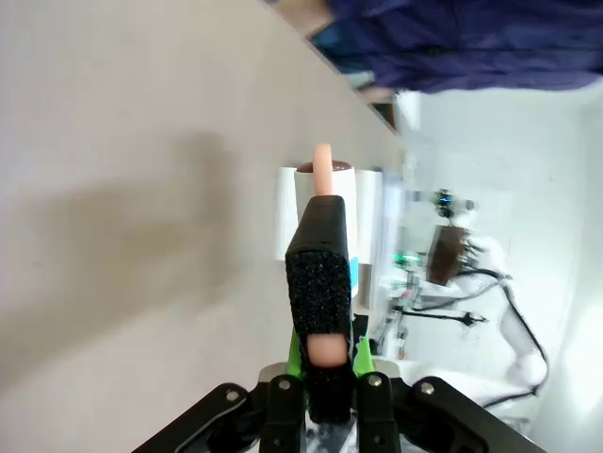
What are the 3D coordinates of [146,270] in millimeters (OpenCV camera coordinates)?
(-103, 26, 210)

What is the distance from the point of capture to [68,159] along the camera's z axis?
0.148m

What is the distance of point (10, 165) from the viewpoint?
0.384ft

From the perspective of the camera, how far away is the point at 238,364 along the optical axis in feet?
1.071

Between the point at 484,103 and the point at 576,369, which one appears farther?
the point at 484,103

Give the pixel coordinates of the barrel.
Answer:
(325, 193)

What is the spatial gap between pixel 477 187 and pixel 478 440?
13.351 feet

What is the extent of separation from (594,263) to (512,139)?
1.694 metres

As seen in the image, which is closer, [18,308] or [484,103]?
[18,308]

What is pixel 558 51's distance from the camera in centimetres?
40.8

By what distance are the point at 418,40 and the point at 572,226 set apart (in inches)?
152.79

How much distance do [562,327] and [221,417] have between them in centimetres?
451.0

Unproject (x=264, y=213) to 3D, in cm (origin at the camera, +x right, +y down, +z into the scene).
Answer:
(-3.8, -1.8, 34.5)

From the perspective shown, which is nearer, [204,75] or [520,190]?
[204,75]

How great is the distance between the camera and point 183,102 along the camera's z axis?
0.220 meters

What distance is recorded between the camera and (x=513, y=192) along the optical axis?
339.2 centimetres

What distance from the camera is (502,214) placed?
3.470 metres

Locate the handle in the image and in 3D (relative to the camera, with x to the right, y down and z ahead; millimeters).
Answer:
(320, 275), at (6, 12, 98)

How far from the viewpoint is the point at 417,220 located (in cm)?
349.0
